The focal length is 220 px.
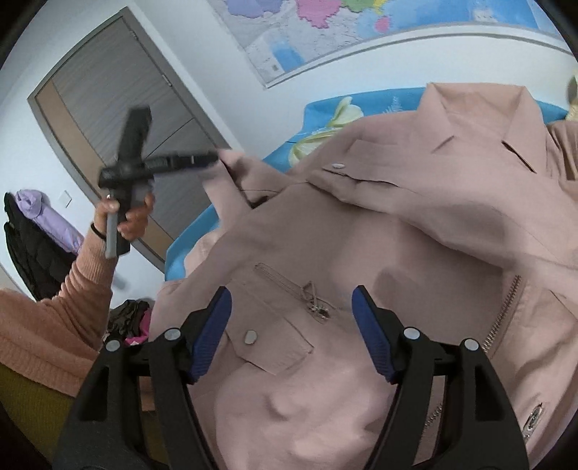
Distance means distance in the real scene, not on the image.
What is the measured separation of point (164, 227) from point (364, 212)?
5.321ft

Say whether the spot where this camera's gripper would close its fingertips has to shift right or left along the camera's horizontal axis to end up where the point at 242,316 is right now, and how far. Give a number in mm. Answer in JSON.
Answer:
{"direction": "left", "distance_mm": 43}

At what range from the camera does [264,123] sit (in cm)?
91.4

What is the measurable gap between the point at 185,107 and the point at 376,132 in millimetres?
1504

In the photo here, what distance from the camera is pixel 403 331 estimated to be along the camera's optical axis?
0.07 metres

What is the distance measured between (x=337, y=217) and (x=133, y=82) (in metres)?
1.74

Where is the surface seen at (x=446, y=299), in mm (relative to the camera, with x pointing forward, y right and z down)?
(119, 107, 44)

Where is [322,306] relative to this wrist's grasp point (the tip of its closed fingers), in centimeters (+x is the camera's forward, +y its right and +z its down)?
(4.2, 2.6, 2.1)

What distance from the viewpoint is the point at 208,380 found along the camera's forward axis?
16.3 cm

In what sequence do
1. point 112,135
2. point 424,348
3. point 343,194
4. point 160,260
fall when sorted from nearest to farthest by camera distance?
point 424,348
point 343,194
point 112,135
point 160,260

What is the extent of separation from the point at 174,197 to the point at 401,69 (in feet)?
5.04

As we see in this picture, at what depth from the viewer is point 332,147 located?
280 millimetres

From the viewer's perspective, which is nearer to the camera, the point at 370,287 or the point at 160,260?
the point at 370,287

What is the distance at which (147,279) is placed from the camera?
157.4 centimetres

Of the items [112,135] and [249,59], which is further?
[112,135]

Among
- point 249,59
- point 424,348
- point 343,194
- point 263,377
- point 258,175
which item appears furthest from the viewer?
point 249,59

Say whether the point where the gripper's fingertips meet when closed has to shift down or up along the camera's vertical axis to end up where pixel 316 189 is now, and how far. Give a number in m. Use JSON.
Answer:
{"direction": "up", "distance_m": 0.090}

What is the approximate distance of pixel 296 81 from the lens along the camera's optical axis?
54.0 cm

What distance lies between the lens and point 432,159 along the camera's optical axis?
8.25 inches

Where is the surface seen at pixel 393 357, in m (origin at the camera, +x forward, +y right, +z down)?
(0.065, 0.037, 0.044)

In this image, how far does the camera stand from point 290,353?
15.5cm

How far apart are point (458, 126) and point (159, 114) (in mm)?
1656

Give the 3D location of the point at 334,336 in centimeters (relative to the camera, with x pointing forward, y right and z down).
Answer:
(14.9, 3.3, 7.4)

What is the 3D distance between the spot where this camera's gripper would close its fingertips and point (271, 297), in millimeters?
74

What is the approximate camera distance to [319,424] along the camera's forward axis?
104 mm

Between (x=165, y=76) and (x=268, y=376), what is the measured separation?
1.74 metres

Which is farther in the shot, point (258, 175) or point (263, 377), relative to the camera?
point (258, 175)
